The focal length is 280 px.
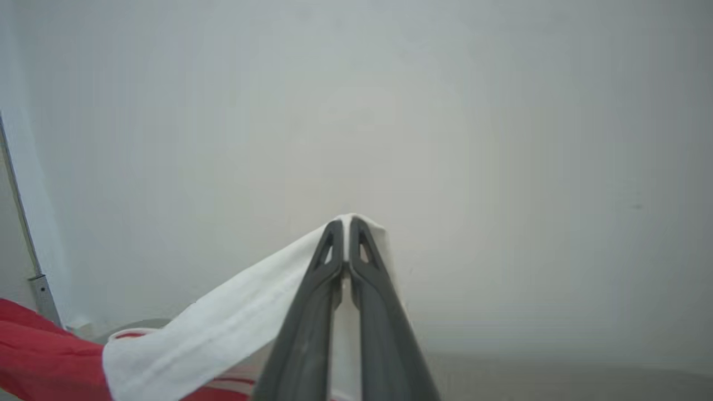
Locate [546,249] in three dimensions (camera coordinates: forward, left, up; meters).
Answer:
(0.381, -0.272, -0.040)

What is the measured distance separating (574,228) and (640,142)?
13.3 centimetres

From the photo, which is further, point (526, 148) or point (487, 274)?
point (487, 274)

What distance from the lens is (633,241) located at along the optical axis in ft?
1.155

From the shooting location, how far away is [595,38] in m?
0.319

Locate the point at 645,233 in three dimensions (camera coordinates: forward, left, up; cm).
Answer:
(34.7, -39.0, -1.7)

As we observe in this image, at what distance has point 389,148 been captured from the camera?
41.0cm

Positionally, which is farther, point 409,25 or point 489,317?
point 489,317

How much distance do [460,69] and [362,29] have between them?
152 millimetres

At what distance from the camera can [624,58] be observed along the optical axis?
1.034 feet

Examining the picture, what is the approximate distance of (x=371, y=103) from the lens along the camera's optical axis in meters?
0.401

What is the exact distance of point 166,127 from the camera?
0.505 metres

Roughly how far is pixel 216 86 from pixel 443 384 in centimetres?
56.9

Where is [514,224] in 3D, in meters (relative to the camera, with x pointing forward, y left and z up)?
(0.385, -0.227, -0.005)

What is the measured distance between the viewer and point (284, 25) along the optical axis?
0.413 meters

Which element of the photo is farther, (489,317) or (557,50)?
(489,317)

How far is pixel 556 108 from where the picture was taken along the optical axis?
0.344 meters

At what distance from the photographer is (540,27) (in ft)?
1.088

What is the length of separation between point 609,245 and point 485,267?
16.4cm

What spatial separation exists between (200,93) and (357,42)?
0.291 m

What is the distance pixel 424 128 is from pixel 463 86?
74mm
